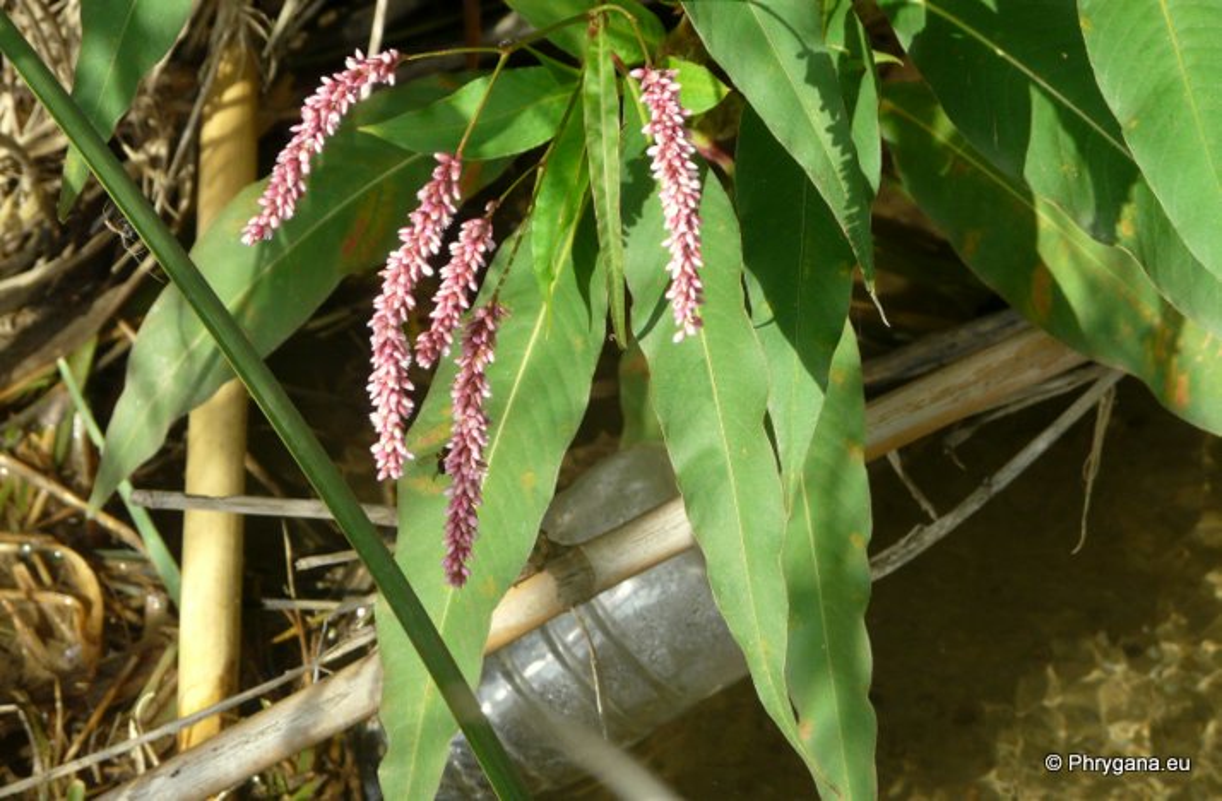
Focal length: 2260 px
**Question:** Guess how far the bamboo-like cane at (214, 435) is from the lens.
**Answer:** 74.1 centimetres, roughly.

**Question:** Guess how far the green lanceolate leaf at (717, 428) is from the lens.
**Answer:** 57.4 centimetres, roughly.

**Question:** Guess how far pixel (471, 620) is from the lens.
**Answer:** 60.0 centimetres, roughly.

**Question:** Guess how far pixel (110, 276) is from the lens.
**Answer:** 79.5 centimetres, roughly.

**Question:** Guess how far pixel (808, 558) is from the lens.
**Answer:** 61.4 centimetres, roughly.

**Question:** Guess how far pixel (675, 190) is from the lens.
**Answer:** 48.0 centimetres, roughly.

